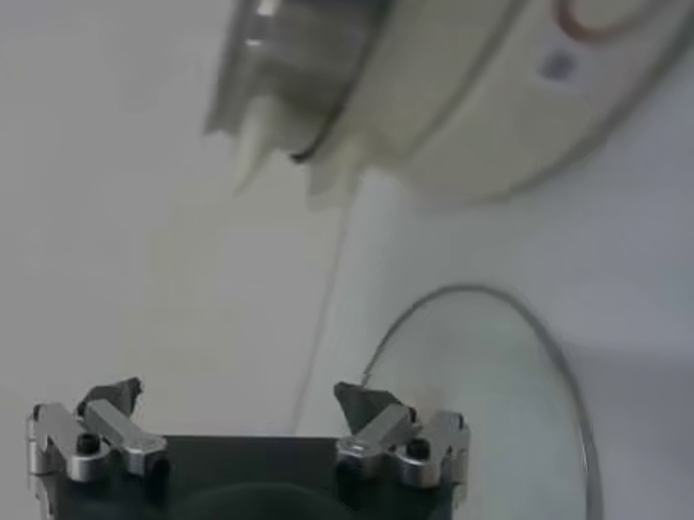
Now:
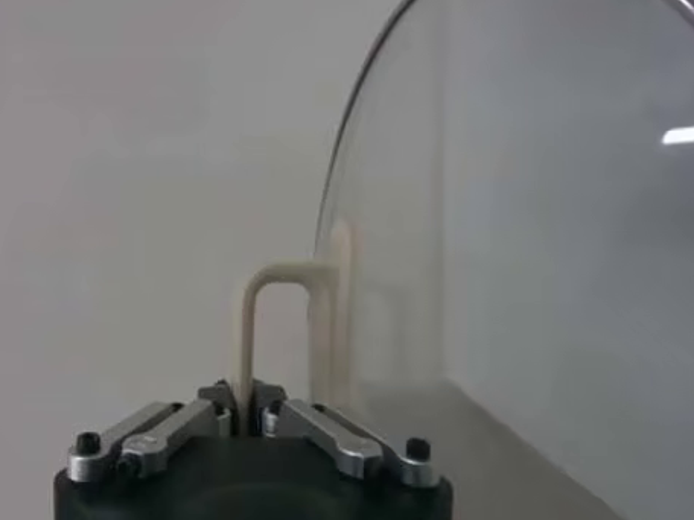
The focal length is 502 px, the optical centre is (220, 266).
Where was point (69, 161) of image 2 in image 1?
[1, 260]
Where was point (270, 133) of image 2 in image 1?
[176, 288]
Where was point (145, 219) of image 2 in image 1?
[50, 328]
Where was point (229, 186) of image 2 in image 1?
[129, 321]
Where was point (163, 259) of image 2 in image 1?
[54, 366]
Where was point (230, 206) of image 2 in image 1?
[126, 338]
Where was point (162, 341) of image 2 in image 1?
[28, 439]
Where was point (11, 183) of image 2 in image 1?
out of view
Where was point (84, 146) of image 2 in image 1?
[19, 252]
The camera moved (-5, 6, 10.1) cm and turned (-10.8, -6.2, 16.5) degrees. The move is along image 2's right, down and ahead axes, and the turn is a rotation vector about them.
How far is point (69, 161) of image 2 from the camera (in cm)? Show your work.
Match in image 1: (1, 260)
Lens distortion: small
Without the rotation = (1, 260) rotated by (10.8, 6.2, -16.5) degrees = (55, 221)
Shift in y = 221 - 161 = 60 px
Pixels from centre = 221 - 266 = -45 px
Depth = (focal length * move down - pixels from centre * move ahead) / shift = (502 * 6 - (-45) * 10.1) / 60 = (3012 - (-454.5)) / 60 = 3466.5 / 60 = 57.8 cm
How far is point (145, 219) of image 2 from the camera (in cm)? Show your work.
Match in image 1: (50, 328)
Lens distortion: small
Without the rotation = (50, 328) rotated by (10.8, 6.2, -16.5) degrees = (120, 270)
Shift in y = 270 - 219 = 51 px
Pixels from centre = 270 - 266 = 4 px
Depth = (focal length * move down - pixels from centre * move ahead) / shift = (502 * 6 - 4 * 10.1) / 51 = (3012 - 40.4) / 51 = 2971.6 / 51 = 58.3 cm
